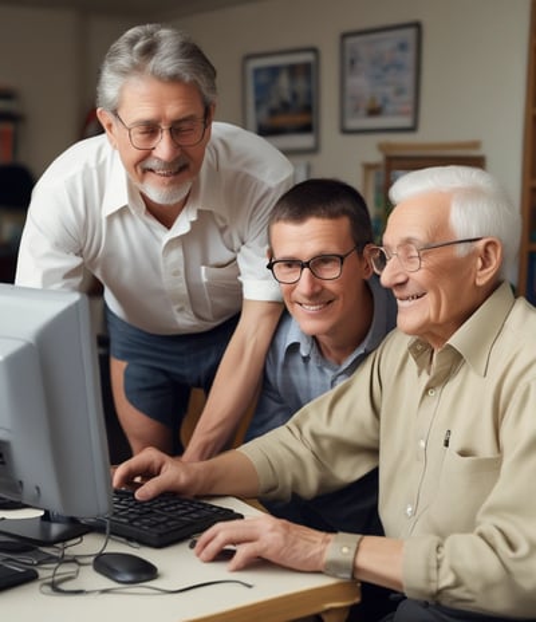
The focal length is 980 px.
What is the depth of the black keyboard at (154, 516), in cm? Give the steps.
Endpoints: (85, 523), (242, 515)
Actual size ≈ 25.4 cm
Apparent size = √((242 − 85)² + (523 − 515)²) = 157 px
Distance from the camera = focal length × actual size / apparent size = 980 × 25.4 / 157 = 158.5 cm
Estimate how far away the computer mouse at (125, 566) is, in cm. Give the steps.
Endpoints: (92, 563), (158, 574)
Actual size ≈ 9.4 cm
Apparent size = √((158 − 92)² + (574 − 563)²) = 67 px
Distance from the camera = focal length × actual size / apparent size = 980 × 9.4 / 67 = 137.5 cm
